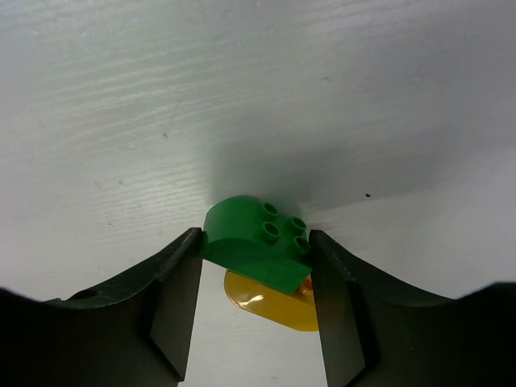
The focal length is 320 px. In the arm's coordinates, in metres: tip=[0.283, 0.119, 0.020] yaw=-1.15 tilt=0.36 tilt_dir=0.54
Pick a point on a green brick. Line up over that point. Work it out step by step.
Green brick: at (258, 242)
Where the gripper would land: (255, 236)
Offset right in the picture ≈ 0.002 m
Offset up in the picture ≈ 0.012 m
Picture right, in the arm's axes = (cos(yaw), sin(yaw)) = (cos(-1.15), sin(-1.15)) = (0.408, -0.913)
Picture up, in the arm's axes = (-sin(yaw), cos(yaw)) = (0.913, 0.408)
Move = offset right × picture right + offset up × picture up = 0.002 × (0.408, -0.913) + 0.012 × (0.913, 0.408) = (0.012, 0.003) m
Target = tip + move = (0.283, 0.119) + (0.012, 0.003) = (0.295, 0.122) m
Distance to move = √(0.012² + 0.003²) = 0.012 m
Lined up to begin with (within 0.02 m)? 0.012 < 0.02, so yes
